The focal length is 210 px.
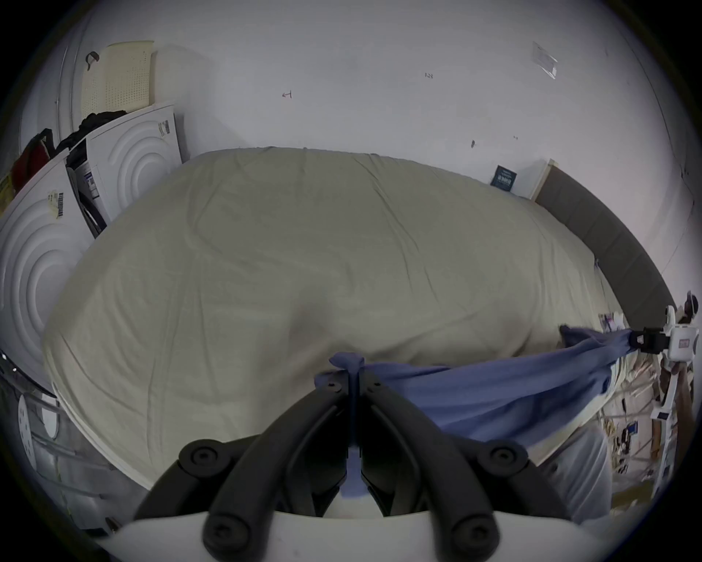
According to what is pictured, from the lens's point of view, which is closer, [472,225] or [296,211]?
[296,211]

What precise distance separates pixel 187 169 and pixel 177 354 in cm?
77.7

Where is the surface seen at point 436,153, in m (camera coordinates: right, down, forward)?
(0.458, -0.689, 0.920)

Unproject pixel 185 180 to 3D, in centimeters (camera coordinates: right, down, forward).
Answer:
(-56.7, -34.5, 50.4)

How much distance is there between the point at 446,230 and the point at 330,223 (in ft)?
0.872

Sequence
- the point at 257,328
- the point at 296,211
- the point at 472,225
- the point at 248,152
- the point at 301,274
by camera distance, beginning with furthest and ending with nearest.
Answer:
1. the point at 248,152
2. the point at 472,225
3. the point at 296,211
4. the point at 301,274
5. the point at 257,328

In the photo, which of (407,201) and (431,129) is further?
(431,129)

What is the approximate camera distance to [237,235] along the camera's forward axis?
1.126ft

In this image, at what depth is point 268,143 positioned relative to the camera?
0.878 meters

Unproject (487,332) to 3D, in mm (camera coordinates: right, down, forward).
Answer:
(211, 78, 272)

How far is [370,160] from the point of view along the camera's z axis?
745 millimetres

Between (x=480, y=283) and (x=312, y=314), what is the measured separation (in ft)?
0.997

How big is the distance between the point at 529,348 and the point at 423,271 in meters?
0.238

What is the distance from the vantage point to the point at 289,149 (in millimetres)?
758

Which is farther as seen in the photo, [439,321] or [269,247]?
[269,247]

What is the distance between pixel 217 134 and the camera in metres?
0.792

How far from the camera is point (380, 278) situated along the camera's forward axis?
1.037 ft

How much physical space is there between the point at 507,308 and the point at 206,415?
47.7cm

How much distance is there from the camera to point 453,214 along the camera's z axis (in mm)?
508

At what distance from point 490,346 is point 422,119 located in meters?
1.063

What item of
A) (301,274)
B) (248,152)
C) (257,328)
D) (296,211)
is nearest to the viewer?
(257,328)

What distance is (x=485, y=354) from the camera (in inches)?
9.76

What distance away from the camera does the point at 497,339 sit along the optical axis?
0.265 m
